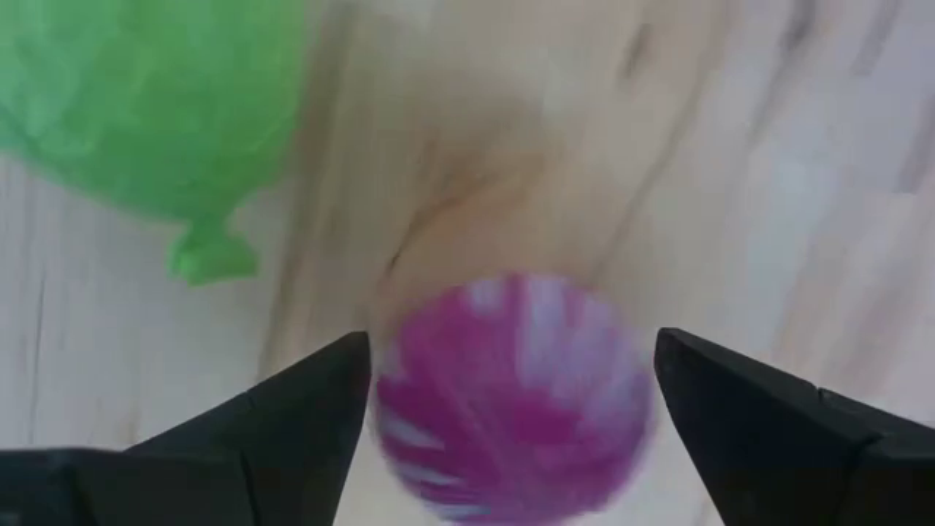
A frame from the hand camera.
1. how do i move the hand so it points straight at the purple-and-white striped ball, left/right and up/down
left by 1 millimetre, then down by 3 millimetres
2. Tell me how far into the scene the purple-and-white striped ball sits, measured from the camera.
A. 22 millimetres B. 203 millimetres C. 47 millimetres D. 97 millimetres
D
